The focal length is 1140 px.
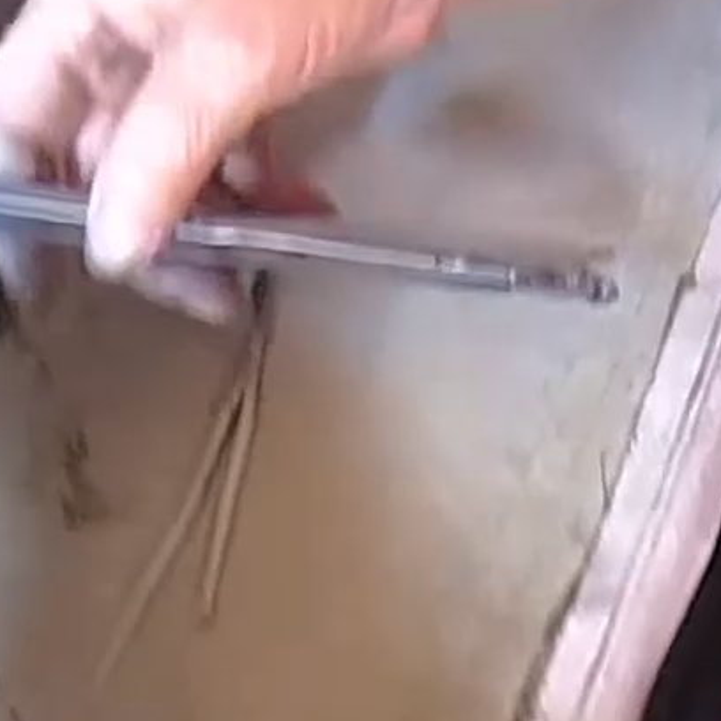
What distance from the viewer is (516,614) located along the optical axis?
26.1 centimetres

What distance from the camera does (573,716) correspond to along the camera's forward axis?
0.795 feet

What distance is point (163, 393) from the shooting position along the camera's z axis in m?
0.291

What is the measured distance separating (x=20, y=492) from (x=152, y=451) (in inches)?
1.32

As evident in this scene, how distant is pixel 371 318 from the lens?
0.964 feet

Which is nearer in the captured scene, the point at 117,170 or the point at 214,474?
the point at 117,170

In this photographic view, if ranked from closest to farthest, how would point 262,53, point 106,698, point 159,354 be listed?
point 262,53 < point 106,698 < point 159,354

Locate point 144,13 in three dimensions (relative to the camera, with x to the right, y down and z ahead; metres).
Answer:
(-0.044, -0.072, 0.248)

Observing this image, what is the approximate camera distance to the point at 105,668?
0.264 m

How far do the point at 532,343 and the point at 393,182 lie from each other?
61mm

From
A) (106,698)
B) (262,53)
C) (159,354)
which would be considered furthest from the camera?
(159,354)

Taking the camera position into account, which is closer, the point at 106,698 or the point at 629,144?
the point at 106,698

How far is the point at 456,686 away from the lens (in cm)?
25.7

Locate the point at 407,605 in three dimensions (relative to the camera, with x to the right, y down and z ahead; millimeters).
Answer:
(11, 59, 267)

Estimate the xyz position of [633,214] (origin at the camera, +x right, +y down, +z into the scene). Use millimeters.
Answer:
(73, -39, 301)

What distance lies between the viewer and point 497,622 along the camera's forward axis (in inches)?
10.29

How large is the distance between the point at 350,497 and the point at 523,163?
4.17 inches

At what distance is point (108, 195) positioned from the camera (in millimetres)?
251

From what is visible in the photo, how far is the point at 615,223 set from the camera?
0.987 feet

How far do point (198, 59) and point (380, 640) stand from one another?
0.440ft

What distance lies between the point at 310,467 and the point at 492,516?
0.047 metres

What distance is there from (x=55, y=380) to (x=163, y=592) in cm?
6.4

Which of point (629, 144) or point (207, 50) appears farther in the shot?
point (629, 144)
